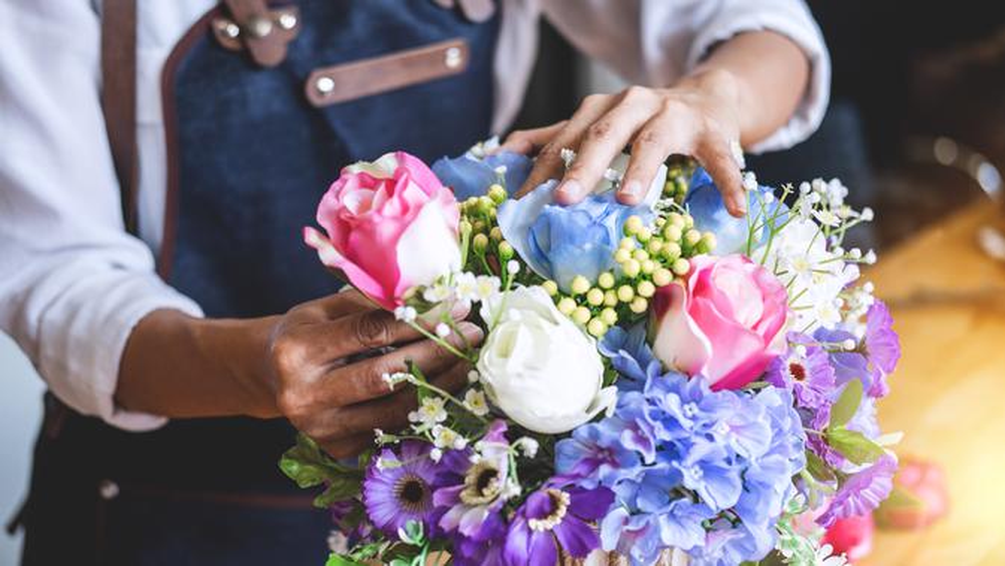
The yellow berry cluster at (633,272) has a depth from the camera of nine hundred sixty-five millimetres.
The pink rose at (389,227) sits nine hundred forty-eight millimetres from the camera.
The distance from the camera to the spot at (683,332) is nine hundred fifty-seven millimetres.
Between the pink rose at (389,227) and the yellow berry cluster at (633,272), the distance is one hundred forty-five millimetres.
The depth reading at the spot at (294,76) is one thousand four hundred forty-two millimetres.
